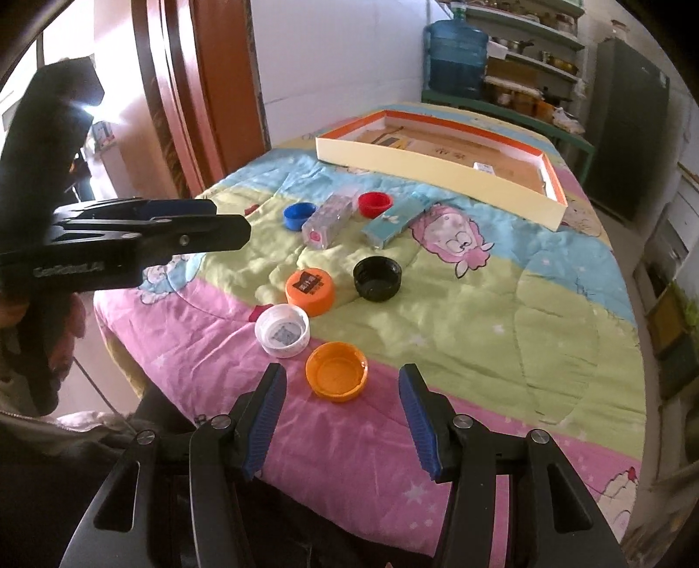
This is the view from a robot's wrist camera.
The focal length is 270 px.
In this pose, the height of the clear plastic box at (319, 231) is 1.7 centimetres.
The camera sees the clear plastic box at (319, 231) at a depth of 19.4 centimetres.
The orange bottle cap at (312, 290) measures 3.2 centimetres across.
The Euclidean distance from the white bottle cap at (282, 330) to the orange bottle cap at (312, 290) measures 3.0 centimetres.
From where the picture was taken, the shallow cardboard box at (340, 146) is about 28.2 centimetres away.
